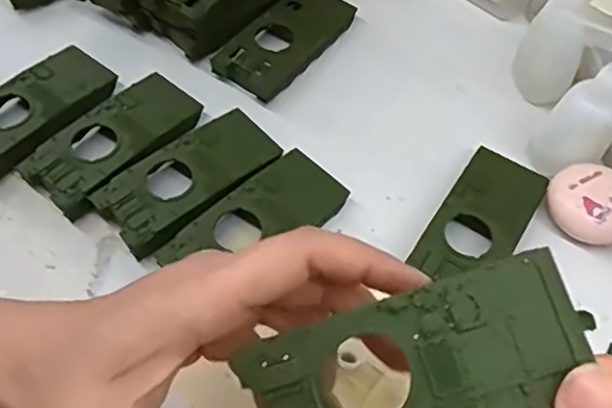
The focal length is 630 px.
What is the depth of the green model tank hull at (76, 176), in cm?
37.1
